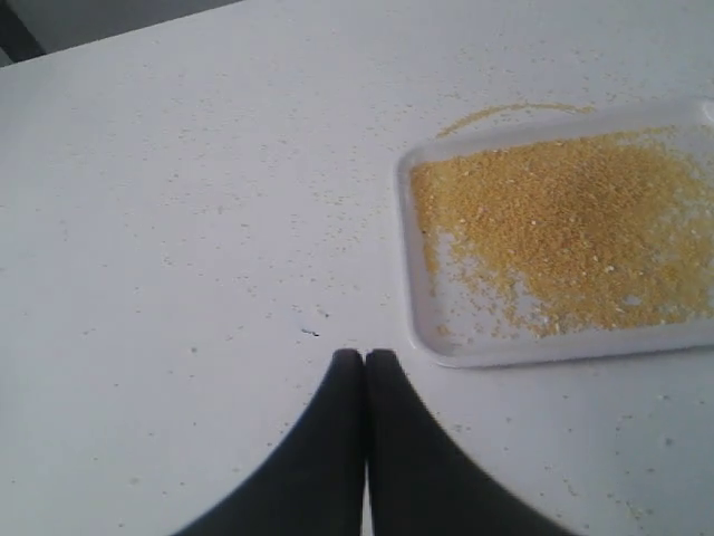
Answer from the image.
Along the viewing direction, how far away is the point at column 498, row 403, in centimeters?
32.9

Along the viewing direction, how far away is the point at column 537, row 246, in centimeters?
38.0

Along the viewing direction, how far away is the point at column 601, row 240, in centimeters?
37.2

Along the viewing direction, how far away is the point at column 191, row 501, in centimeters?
32.9

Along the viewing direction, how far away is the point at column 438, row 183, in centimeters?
43.1

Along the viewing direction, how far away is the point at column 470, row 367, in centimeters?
34.4

